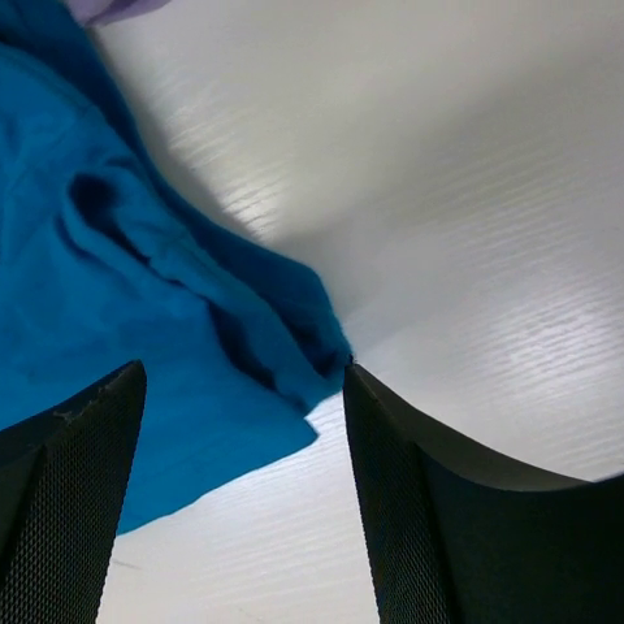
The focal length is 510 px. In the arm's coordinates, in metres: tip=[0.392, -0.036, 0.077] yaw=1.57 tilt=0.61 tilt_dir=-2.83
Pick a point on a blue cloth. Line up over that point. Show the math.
Blue cloth: pixel (18, 254)
Spot straight below the gripper: (270, 329)
Offset right in the image ≈ -0.101 m
Offset up in the image ≈ 0.024 m
Image right, in the arm's axes = (cos(yaw), sin(yaw)) = (cos(1.57), sin(1.57)) = (0.001, 1.000)
Image up, in the arm's axes = (-sin(yaw), cos(yaw)) = (-1.000, 0.001)
Move = offset right * image right + offset up * image up = -0.101 * (0.001, 1.000) + 0.024 * (-1.000, 0.001) = (-0.024, -0.101) m
Goal = tip + move = (0.392, -0.036) + (-0.024, -0.101) = (0.368, -0.137) m
Length of the move = sqrt((-0.024)^2 + (-0.101)^2) = 0.104 m
Lined up before the move (within 0.02 m)? 0.104 >= 0.02, so no
